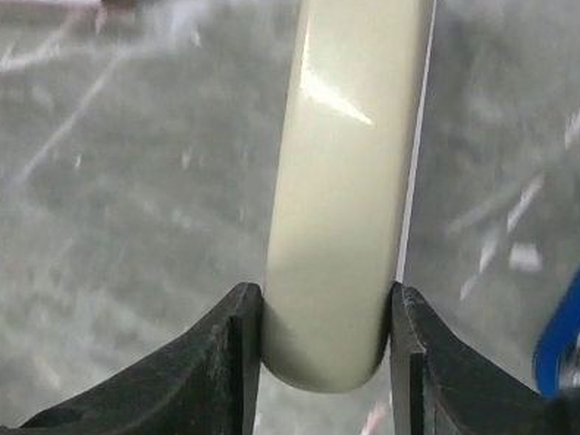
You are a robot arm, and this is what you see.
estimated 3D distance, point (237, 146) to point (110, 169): 4.4 centimetres
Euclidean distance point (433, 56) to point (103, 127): 10.6 centimetres
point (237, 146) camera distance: 19.5 centimetres
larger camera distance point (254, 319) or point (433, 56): Point (433, 56)
